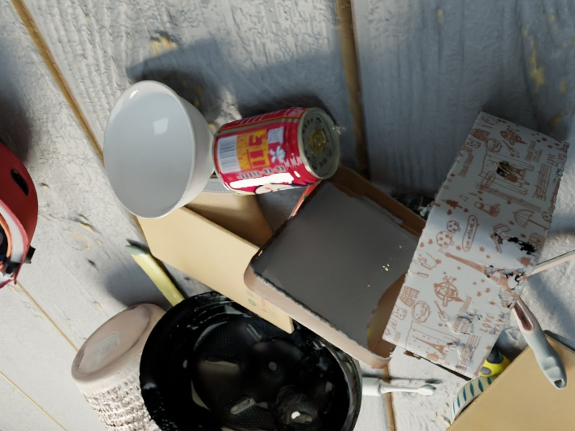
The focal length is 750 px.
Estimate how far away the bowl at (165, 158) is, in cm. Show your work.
Opposite edges: (156, 81), (156, 218)
True span across the view ~ 12.4 cm
Apparent span = 218 - 81 = 137 px
Depth = focal length * true span / apparent span = 750 * 12.4 / 137 = 67.9 cm
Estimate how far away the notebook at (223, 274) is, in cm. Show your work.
Opposite edges: (144, 236), (291, 321)
True span across the view ~ 18.6 cm
Apparent span = sqrt((291 - 144)**2 + (321 - 236)**2) = 170 px
Depth = focal length * true span / apparent span = 750 * 18.6 / 170 = 82.1 cm
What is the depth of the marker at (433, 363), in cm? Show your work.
Opposite edges: (403, 351), (470, 380)
True span across the view ~ 9.2 cm
Apparent span = sqrt((470 - 403)**2 + (380 - 351)**2) = 73 px
Depth = focal length * true span / apparent span = 750 * 9.2 / 73 = 94.5 cm
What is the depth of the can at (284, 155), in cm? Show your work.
Opposite edges: (213, 160), (340, 141)
True span across the view ~ 11.0 cm
Apparent span = sqrt((340 - 213)**2 + (160 - 141)**2) = 128 px
Depth = focal length * true span / apparent span = 750 * 11.0 / 128 = 64.5 cm
